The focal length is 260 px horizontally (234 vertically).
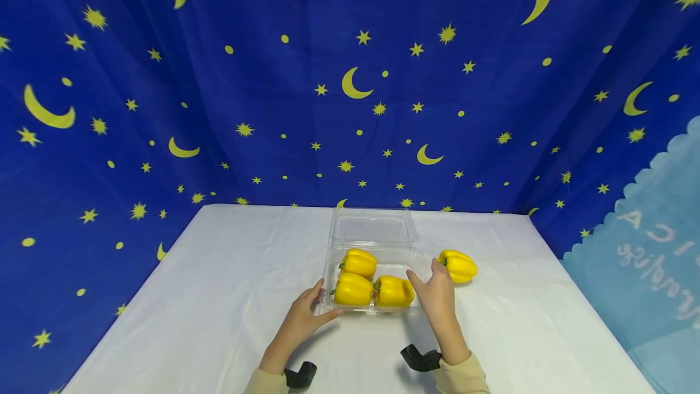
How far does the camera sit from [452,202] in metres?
0.788

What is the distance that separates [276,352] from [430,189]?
0.576 meters

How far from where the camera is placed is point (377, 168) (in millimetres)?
713

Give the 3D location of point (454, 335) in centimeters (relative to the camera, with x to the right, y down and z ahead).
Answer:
(15.4, 23.2, 38.9)

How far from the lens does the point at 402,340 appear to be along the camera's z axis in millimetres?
505

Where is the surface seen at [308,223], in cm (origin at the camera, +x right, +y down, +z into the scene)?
(-12.6, 8.5, 75.3)

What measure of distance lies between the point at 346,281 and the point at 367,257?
0.266ft

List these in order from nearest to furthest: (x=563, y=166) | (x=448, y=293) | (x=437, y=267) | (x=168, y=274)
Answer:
(x=448, y=293)
(x=437, y=267)
(x=168, y=274)
(x=563, y=166)

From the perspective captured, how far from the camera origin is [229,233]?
0.715 m

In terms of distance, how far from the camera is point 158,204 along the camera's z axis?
1.984 ft

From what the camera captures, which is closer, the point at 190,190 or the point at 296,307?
the point at 296,307

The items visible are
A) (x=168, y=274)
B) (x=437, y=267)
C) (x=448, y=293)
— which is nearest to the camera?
(x=448, y=293)

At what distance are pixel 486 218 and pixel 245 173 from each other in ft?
2.366

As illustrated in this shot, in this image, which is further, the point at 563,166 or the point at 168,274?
the point at 563,166

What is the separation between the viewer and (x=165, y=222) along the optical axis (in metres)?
0.637

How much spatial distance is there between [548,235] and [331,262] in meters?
0.618

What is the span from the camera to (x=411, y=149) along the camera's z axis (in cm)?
67.3

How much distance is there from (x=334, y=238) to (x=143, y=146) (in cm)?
50.0

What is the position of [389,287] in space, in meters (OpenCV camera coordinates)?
(0.075, 0.203, 0.521)

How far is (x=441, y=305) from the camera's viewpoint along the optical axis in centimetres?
41.2

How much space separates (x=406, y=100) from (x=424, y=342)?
56.5 centimetres

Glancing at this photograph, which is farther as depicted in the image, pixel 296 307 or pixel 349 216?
pixel 349 216

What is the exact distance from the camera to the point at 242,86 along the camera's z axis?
54.5 centimetres
